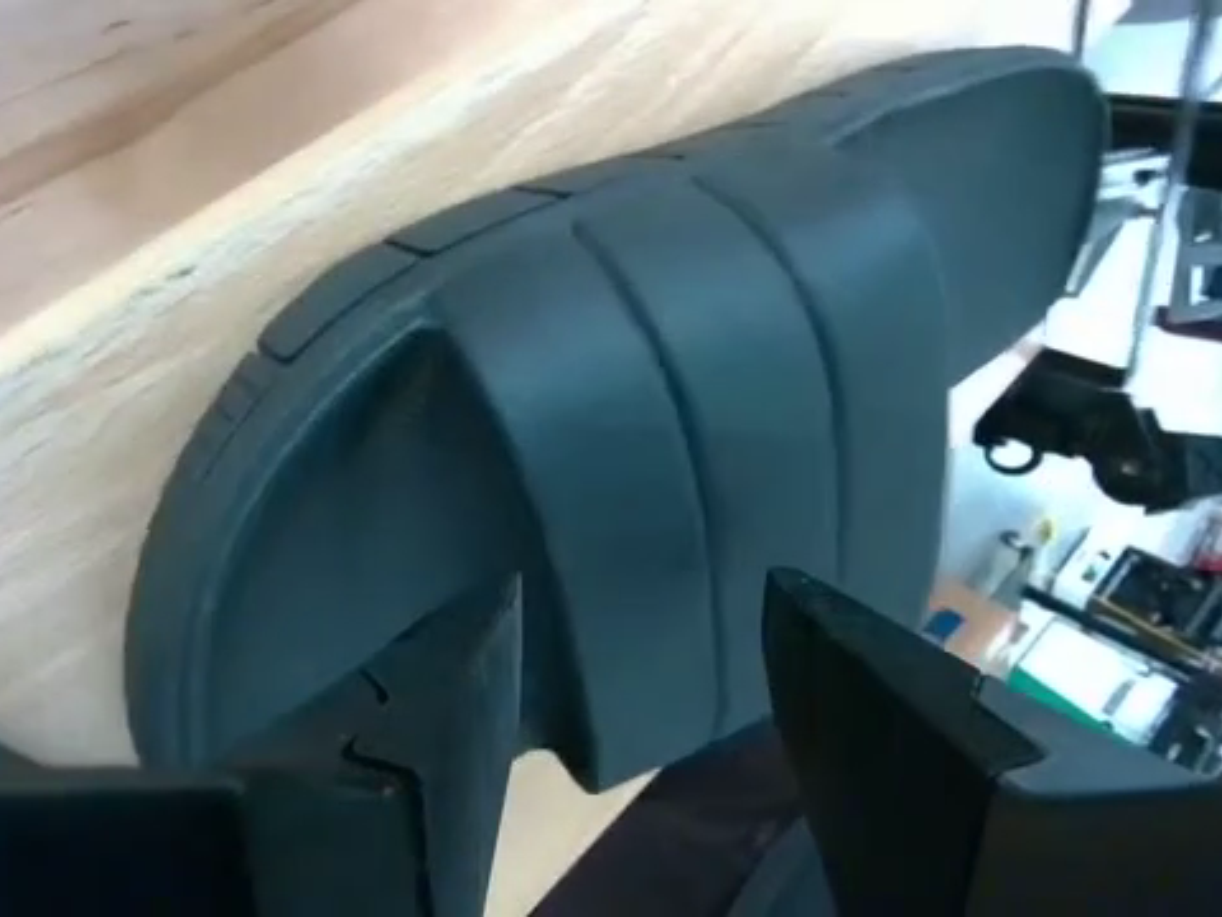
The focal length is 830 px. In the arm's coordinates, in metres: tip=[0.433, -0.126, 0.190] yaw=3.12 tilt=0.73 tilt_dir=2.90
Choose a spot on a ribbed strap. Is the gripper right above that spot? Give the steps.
Ribbed strap: pixel (711, 485)
Spot straight below the gripper: (411, 445)
Error right in the picture ≈ 0.026 m
Error up in the picture ≈ 0.003 m
Picture right, in the arm's axes = (cos(yaw), sin(yaw)) = (cos(3.12), sin(3.12)) = (-1.000, 0.022)
Picture up, in the arm's axes = (-sin(yaw), cos(yaw)) = (-0.022, -1.000)
Move = error right · picture right + error up · picture up = 0.026 · (-1.000, 0.022) + 0.003 · (-0.022, -1.000) = (-0.026, -0.002) m
Target = tip + move = (0.433, -0.126) + (-0.026, -0.002) = (0.407, -0.128) m
Length of the move = √((-0.026)² + (-0.002)²) = 0.026 m
Lined up (within 0.02 m)? 0.026 ≥ 0.02, so no
